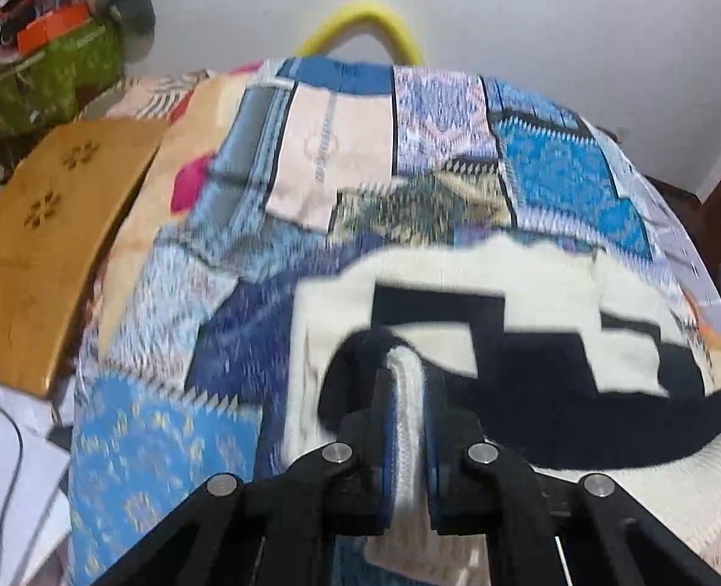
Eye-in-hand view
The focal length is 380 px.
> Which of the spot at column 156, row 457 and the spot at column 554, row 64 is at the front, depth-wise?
The spot at column 156, row 457
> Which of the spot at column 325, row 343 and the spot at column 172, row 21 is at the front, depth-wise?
The spot at column 325, row 343
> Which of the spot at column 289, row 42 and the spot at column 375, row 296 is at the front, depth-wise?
The spot at column 375, row 296
